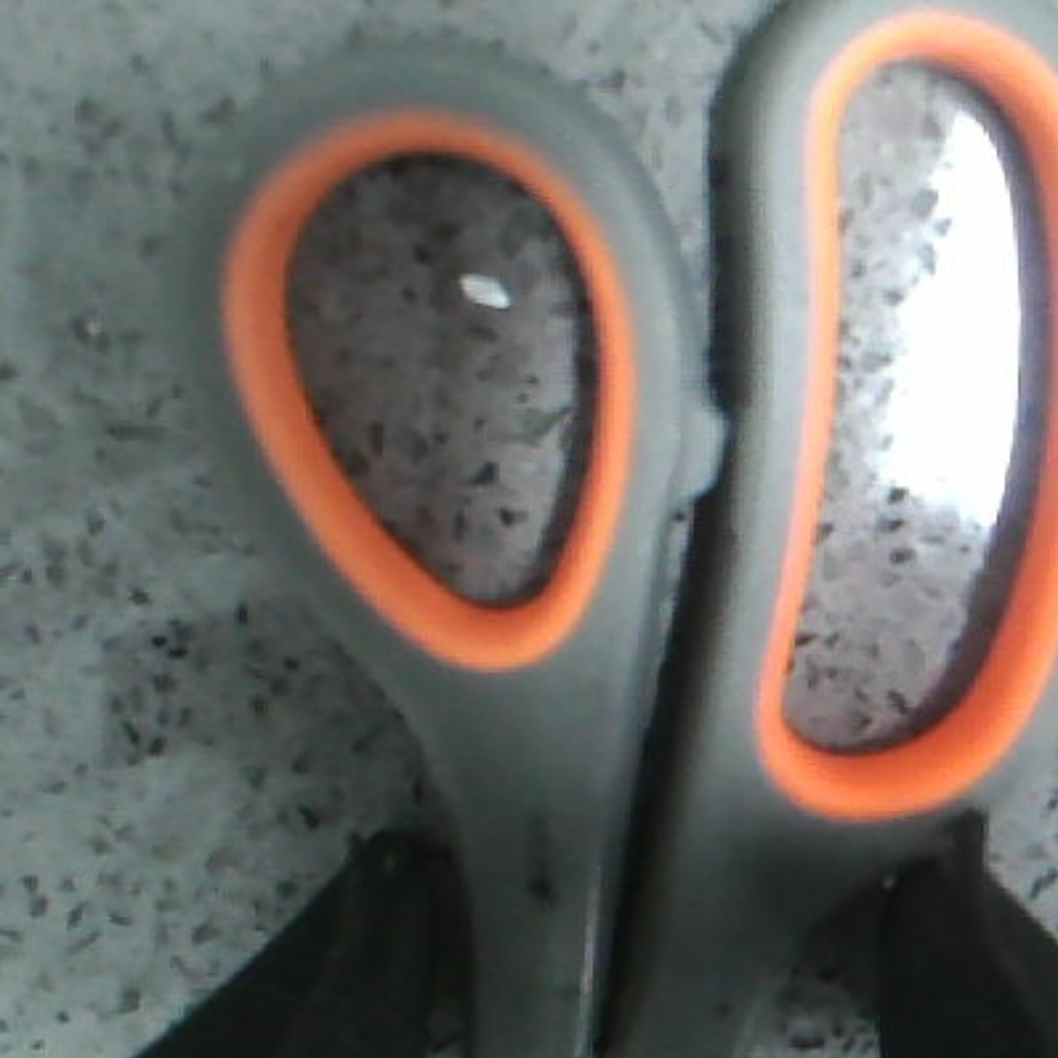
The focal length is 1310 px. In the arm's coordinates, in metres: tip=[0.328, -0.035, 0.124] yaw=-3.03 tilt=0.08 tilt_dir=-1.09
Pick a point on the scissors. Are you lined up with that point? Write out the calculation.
Scissors: at (649, 838)
Where the gripper would land: (656, 931)
Gap right in the image ~ -0.001 m
Gap up in the image ~ 0.009 m
Image right, in the arm's axes = (cos(yaw), sin(yaw)) = (cos(-3.03), sin(-3.03)) = (-0.994, -0.111)
Image up, in the arm's axes = (-sin(yaw), cos(yaw)) = (0.111, -0.994)
Move = gap right * image right + gap up * image up = -0.001 * (-0.994, -0.111) + 0.009 * (0.111, -0.994) = (0.002, -0.009) m
New position = tip + move = (0.328, -0.035) + (0.002, -0.009) = (0.330, -0.044) m
Length of the move = sqrt(0.002**2 + (-0.009)**2) = 0.009 m
Lined up (within 0.02 m)? 0.009 < 0.02, so yes
